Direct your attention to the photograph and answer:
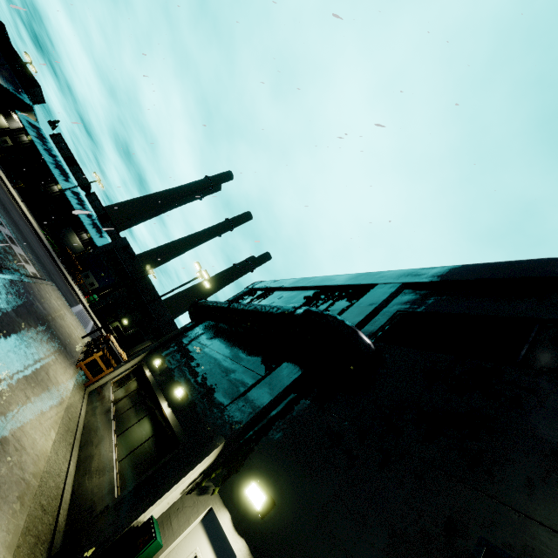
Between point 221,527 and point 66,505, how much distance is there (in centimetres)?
445

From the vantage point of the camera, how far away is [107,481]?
6.45 metres

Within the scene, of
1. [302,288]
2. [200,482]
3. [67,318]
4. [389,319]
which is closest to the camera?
[200,482]

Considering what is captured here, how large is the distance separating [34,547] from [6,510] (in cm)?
97

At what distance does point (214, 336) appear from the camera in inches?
507

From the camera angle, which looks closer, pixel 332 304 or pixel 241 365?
pixel 241 365

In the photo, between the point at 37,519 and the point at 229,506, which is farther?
the point at 37,519

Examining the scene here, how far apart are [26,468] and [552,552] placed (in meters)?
8.13

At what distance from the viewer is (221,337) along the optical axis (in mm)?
12391

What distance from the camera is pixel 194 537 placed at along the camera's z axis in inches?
171

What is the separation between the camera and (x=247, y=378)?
8.03 meters

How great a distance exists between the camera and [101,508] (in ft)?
18.8

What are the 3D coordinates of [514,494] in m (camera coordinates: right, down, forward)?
(2.62, 2.39, 3.10)

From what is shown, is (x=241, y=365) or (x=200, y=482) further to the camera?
(x=241, y=365)

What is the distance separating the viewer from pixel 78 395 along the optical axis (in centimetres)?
1198

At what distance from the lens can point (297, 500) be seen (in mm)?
4094

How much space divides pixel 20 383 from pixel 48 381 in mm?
2144

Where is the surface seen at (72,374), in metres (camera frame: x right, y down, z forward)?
(-9.11, 4.22, 12.33)

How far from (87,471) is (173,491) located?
3.87m

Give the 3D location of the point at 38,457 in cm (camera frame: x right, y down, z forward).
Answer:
(-526, 390, 611)

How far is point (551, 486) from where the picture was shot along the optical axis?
3029 mm

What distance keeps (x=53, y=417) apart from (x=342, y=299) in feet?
31.6

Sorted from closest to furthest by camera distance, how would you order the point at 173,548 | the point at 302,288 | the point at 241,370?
the point at 173,548 < the point at 241,370 < the point at 302,288
